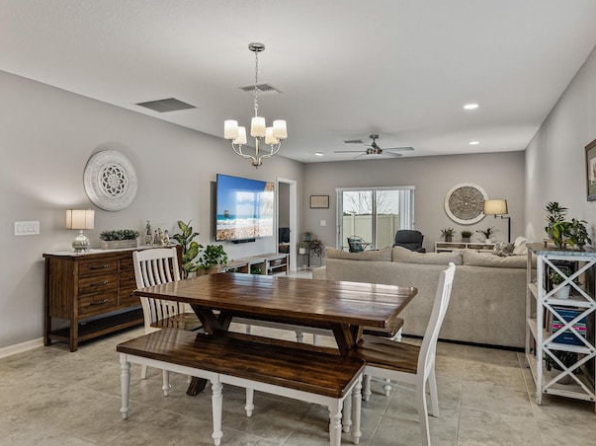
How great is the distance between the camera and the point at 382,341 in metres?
2.50

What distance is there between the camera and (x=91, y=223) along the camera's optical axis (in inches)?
155

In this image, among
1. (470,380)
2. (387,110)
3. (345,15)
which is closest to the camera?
(345,15)

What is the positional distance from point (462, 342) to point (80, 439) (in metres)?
3.25

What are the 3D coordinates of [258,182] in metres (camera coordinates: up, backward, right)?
(0.75, -7.16, -0.72)

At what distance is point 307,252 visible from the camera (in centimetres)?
928

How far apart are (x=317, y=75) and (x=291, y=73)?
0.25 meters

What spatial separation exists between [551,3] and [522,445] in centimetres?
255

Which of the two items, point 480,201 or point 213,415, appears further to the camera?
point 480,201

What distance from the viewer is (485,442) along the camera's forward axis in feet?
6.98

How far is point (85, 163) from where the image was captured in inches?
165

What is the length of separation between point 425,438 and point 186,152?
188 inches

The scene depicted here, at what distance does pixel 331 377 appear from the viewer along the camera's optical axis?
1.90m

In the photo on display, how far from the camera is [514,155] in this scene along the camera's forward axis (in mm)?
7580

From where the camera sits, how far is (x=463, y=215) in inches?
313

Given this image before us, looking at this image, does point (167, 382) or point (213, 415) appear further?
point (167, 382)

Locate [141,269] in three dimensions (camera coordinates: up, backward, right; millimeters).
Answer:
(-356, -2967, -1181)

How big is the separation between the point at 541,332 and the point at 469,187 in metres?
5.84

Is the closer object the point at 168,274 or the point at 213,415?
the point at 213,415

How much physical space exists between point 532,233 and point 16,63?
22.5ft

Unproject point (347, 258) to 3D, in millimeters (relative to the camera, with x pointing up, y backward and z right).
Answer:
(-386, -4275, 544)

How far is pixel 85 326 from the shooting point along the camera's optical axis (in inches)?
157

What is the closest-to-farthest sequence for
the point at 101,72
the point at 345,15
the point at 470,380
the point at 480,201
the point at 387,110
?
the point at 345,15
the point at 470,380
the point at 101,72
the point at 387,110
the point at 480,201
